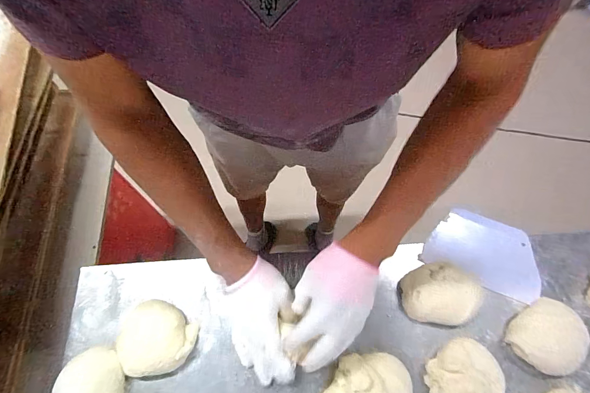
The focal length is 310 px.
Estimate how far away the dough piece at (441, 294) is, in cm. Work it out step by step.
Opposite edges: (398, 293), (484, 293)
Real span ~ 13.6 cm
Span in the image = 484 - 398 = 86 px
Distance from the camera = focal length * real span / span in the image = 310 * 13.6 / 86 = 49.0 cm
